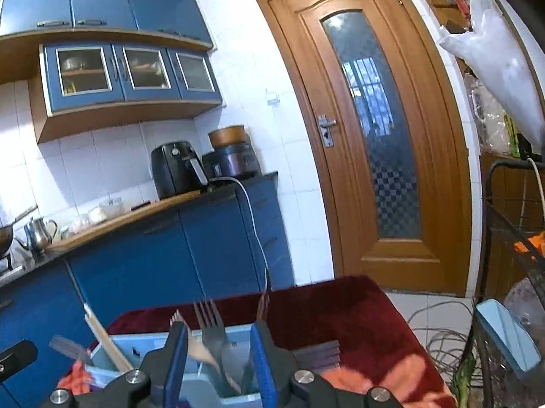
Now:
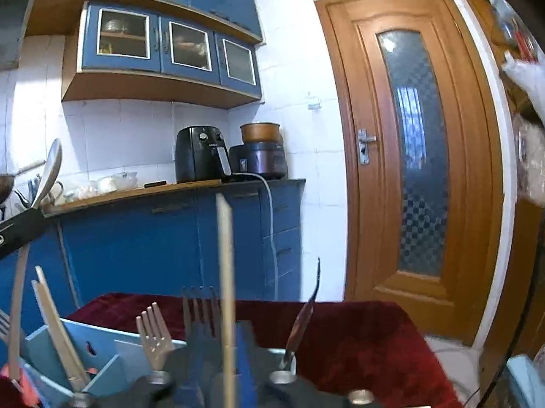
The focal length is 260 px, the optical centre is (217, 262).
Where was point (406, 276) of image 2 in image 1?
[388, 243]
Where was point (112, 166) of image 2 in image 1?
[97, 196]
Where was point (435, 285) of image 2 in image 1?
[418, 247]
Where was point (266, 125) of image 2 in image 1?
[231, 128]
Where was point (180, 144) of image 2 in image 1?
[155, 162]
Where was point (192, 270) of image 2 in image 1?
[190, 277]
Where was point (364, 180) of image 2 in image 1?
[332, 162]
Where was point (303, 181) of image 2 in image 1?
[276, 173]
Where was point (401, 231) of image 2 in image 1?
[376, 202]
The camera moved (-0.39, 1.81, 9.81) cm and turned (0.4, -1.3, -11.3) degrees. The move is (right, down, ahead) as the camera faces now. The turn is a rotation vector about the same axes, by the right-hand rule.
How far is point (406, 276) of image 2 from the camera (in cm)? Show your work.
In image 1: (388, 243)
Lens distortion: too large to triangulate
Depth ≈ 106.9 cm
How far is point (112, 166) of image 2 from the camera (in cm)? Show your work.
In image 1: (97, 196)
Lens distortion: too large to triangulate
Depth ≈ 112.9 cm
